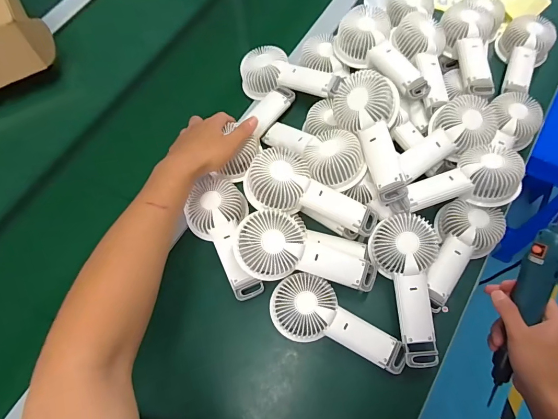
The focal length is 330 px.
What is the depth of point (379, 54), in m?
0.485
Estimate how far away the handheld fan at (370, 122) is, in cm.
44.9
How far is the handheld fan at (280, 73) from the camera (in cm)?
53.6
